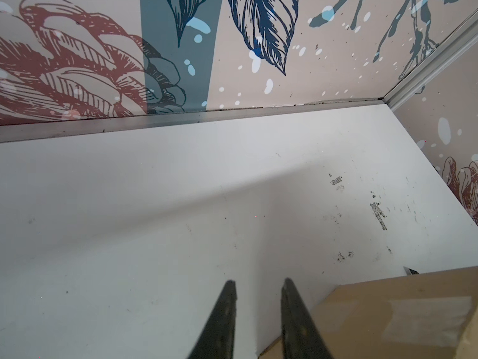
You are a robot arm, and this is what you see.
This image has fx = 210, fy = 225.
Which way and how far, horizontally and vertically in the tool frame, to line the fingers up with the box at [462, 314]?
Right by 4.6 in, then down by 1.5 in.
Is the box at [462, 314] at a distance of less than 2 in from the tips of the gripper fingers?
No.
